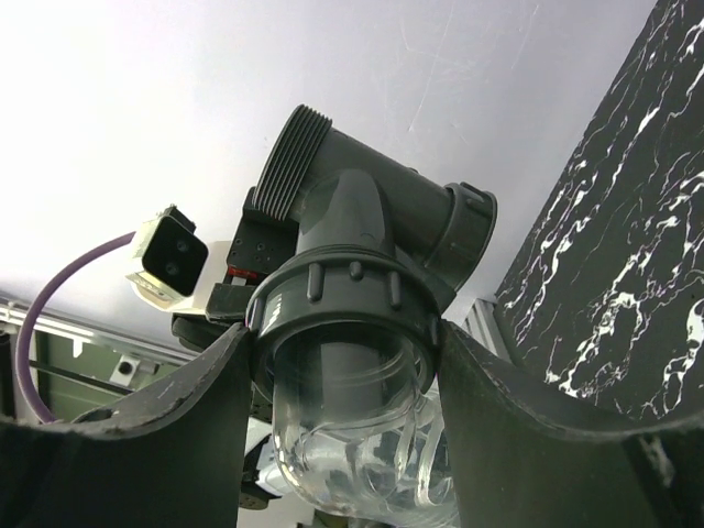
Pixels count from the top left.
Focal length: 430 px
In this photo, of the point at (436, 480) and the point at (459, 237), the more distant one is the point at (459, 237).
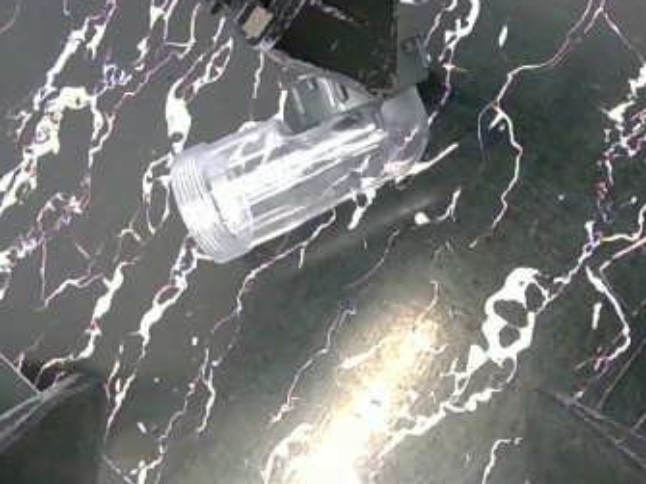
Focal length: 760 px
In this photo, of the point at (508, 216) and the point at (311, 16), the more distant one is the point at (508, 216).
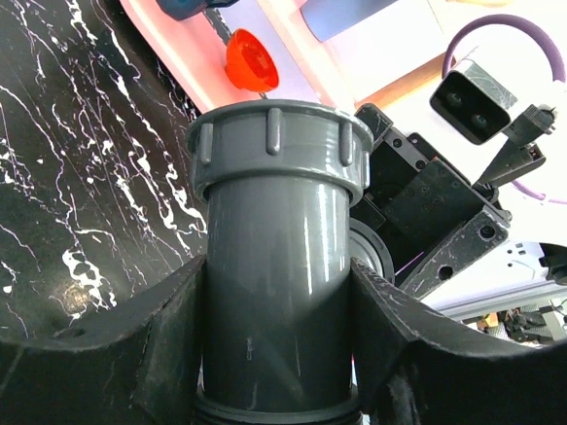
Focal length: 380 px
In this photo, of the point at (247, 122) and the point at (397, 62), the more distant one is the point at (397, 62).
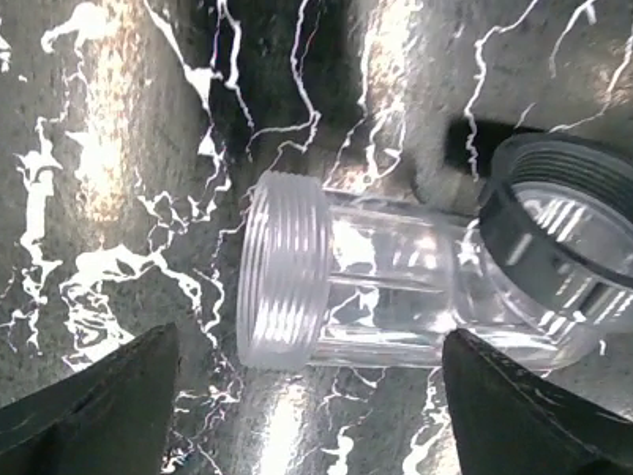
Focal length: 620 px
In this photo, of the point at (501, 336) and the point at (46, 422), the more distant one is the point at (501, 336).
